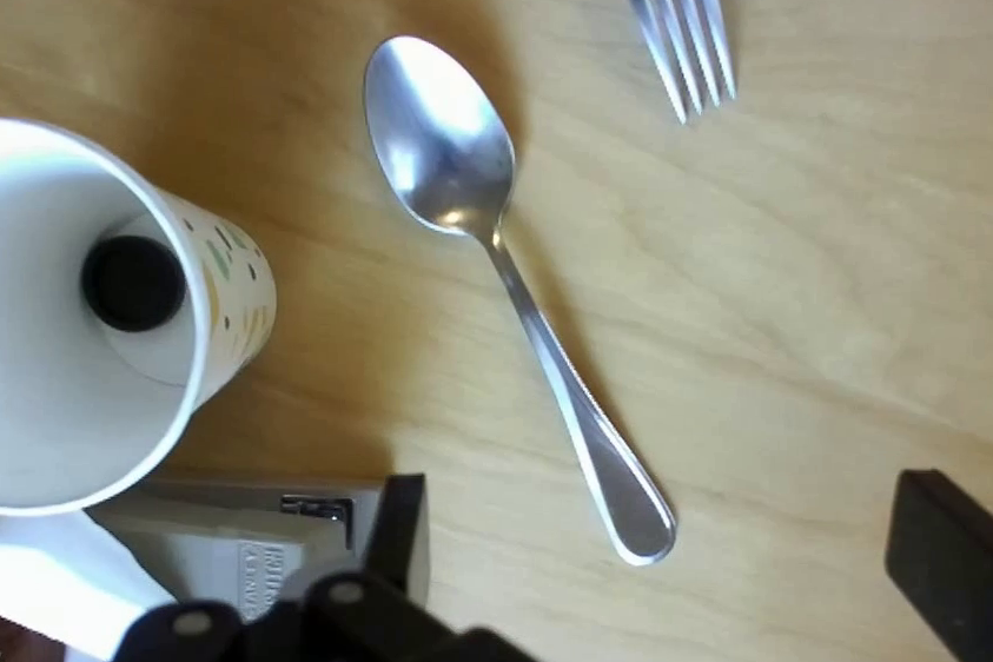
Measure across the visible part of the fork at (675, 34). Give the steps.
Actual size ≈ 2.7 cm
Edges: (647, 46), (724, 15)
Size in the image = √((724 - 647)² + (46 - 15)²) = 83 px
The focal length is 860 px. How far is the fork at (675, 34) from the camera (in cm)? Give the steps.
Depth = focal length · actual size / size in the image = 860 · 2.7 / 83 = 28.0 cm
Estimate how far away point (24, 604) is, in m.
0.257
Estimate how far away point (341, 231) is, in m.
0.295
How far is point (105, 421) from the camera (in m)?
0.246
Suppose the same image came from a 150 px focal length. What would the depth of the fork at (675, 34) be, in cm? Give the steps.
Depth = focal length · actual size / size in the image = 150 · 2.7 / 83 = 4.9 cm
